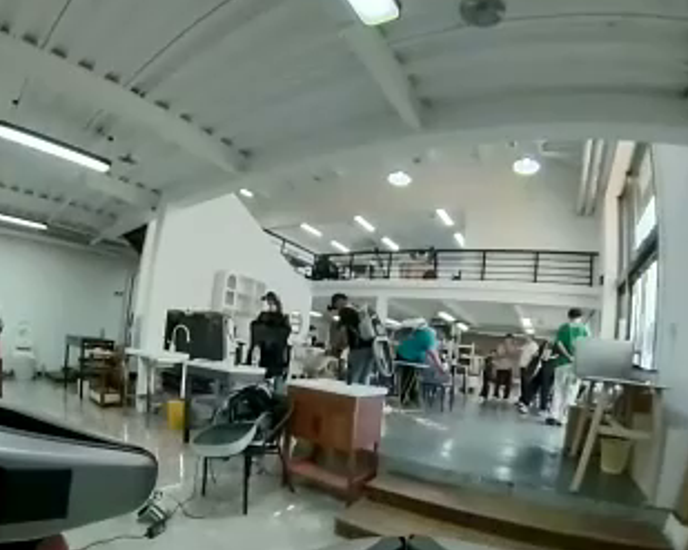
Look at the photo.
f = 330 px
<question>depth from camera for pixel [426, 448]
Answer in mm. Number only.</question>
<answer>2377</answer>
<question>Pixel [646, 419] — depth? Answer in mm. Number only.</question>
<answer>1797</answer>
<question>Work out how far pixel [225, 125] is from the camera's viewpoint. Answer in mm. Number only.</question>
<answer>3100</answer>
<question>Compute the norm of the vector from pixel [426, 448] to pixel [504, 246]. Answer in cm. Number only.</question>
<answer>464.6</answer>
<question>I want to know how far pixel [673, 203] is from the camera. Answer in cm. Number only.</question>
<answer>209.1</answer>
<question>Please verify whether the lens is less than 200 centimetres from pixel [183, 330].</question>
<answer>Nope.</answer>
